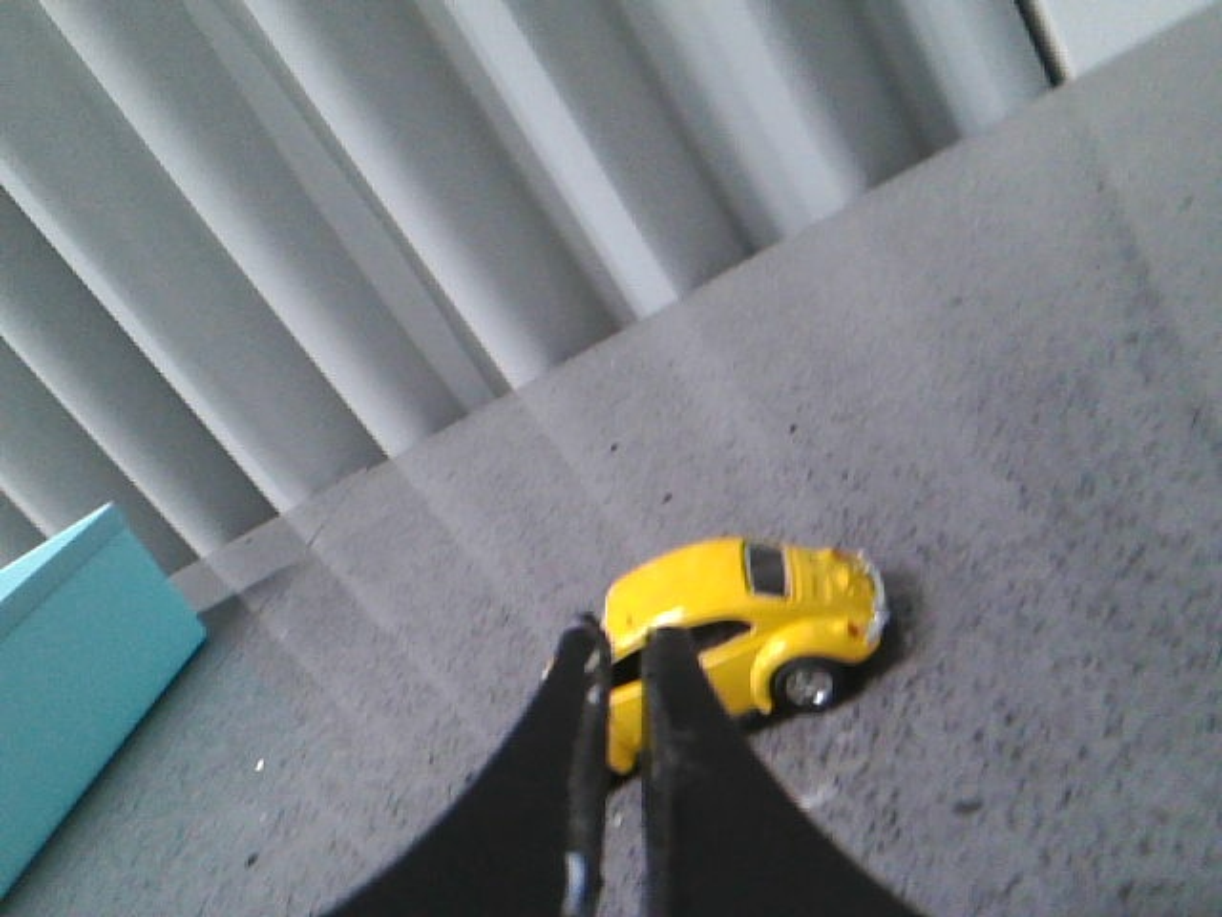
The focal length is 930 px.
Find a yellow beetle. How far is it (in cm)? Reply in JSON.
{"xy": [778, 616], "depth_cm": 23.4}
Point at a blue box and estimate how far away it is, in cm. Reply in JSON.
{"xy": [100, 631], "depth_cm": 52.0}
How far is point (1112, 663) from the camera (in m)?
0.198
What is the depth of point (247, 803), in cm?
37.1
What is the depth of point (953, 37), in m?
0.558
